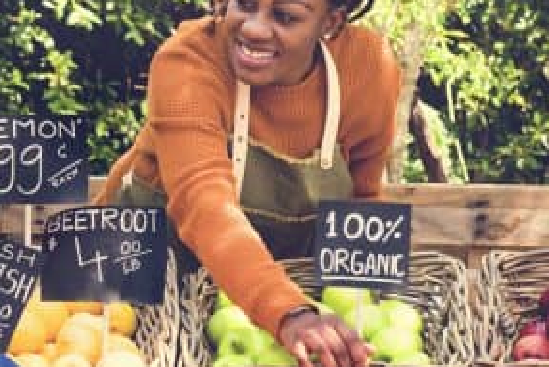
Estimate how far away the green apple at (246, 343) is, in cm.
374.8
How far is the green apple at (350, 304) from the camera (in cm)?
393.2
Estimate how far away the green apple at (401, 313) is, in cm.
383.8
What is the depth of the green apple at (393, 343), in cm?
374.4
